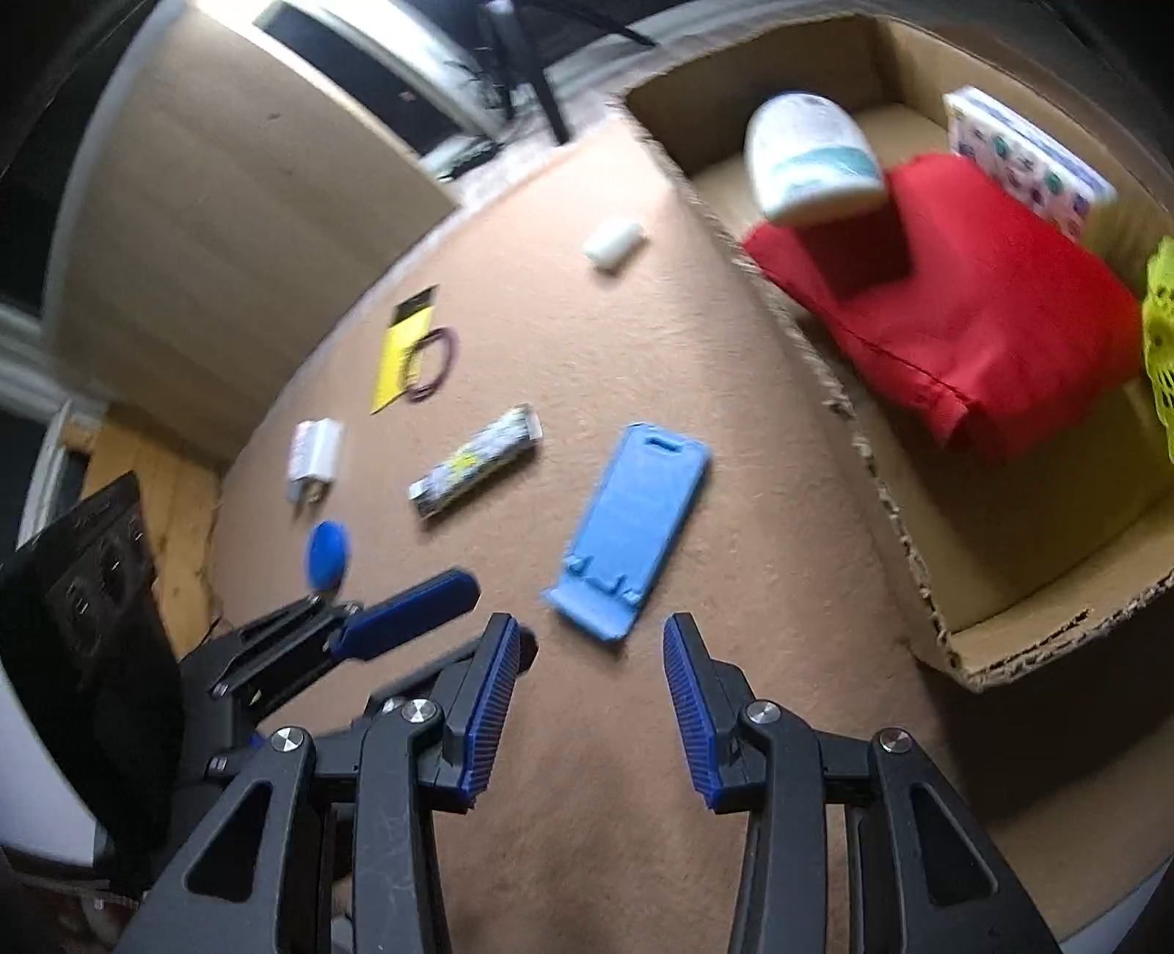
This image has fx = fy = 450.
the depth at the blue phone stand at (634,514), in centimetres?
about 17 cm
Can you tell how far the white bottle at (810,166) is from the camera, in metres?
about 0.09 m
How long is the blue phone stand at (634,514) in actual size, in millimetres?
about 81 mm
